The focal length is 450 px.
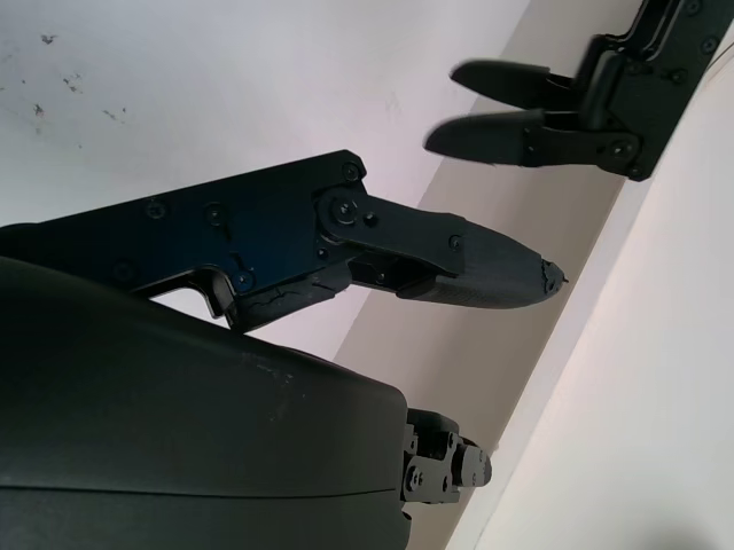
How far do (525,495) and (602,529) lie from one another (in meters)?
0.174

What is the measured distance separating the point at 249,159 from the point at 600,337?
73.6 cm

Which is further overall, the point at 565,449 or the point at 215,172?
the point at 565,449

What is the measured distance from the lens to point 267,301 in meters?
0.082

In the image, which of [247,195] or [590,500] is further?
[590,500]

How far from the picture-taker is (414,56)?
494mm

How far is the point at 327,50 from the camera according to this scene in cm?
36.0

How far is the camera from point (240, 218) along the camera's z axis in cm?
7.6

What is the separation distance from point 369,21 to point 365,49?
2.3cm

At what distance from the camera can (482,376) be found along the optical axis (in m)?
0.748

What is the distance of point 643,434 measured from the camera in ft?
2.777

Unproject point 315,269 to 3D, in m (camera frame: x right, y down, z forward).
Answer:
(-0.011, -0.001, 0.082)

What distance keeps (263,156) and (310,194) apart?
293mm

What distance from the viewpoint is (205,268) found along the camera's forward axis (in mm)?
74

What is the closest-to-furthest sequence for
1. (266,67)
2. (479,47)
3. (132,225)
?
(132,225), (266,67), (479,47)

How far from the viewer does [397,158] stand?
0.582 meters

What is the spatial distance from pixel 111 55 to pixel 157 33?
0.094ft

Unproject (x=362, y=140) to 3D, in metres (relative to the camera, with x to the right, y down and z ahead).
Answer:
(-0.015, -0.145, 0.479)

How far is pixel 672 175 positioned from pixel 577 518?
2.202ft

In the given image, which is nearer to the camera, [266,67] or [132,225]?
[132,225]

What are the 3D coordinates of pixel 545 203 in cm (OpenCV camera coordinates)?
(30.9, -13.4, 82.3)

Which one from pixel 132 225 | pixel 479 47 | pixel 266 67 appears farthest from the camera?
pixel 479 47

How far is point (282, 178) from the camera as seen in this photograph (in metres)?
0.081
